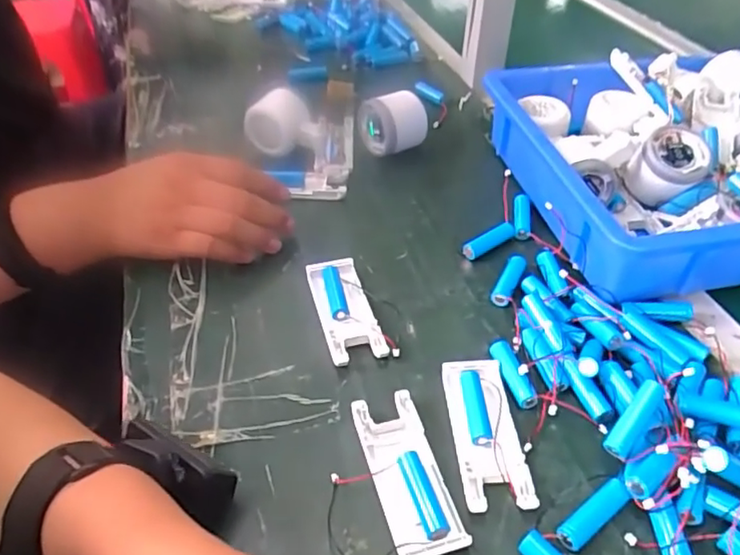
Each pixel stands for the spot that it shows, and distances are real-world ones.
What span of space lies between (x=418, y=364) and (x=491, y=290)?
0.316ft

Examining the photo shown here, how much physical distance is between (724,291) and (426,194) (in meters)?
0.267

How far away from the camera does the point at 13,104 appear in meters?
0.603

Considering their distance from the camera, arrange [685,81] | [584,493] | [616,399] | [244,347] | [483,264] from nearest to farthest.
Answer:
1. [584,493]
2. [616,399]
3. [244,347]
4. [483,264]
5. [685,81]

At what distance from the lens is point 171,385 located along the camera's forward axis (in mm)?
403

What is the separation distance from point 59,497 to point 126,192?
10.93 inches

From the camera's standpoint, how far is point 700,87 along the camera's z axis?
1.863 ft

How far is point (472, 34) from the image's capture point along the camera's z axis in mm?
740

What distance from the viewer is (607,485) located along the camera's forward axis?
339 millimetres

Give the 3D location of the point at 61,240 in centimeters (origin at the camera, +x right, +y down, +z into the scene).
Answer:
(-25.4, -3.1, 48.4)

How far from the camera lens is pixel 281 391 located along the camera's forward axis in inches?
15.78

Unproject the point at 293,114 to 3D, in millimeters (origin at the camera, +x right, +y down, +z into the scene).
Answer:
(-79, -167, 600)

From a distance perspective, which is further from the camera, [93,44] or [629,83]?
[93,44]

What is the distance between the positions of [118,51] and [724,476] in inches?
75.77

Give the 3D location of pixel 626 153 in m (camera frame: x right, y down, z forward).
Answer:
(0.222, -0.107, 0.505)

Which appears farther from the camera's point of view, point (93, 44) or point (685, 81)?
point (93, 44)

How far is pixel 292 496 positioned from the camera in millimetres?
345

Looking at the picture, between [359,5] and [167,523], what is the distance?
0.778 m

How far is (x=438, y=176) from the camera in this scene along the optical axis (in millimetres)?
587

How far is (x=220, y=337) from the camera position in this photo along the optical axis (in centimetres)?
43.8

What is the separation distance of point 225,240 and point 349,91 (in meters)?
0.254

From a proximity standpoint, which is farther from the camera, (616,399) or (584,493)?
(616,399)

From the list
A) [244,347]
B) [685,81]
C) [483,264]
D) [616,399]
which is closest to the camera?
[616,399]
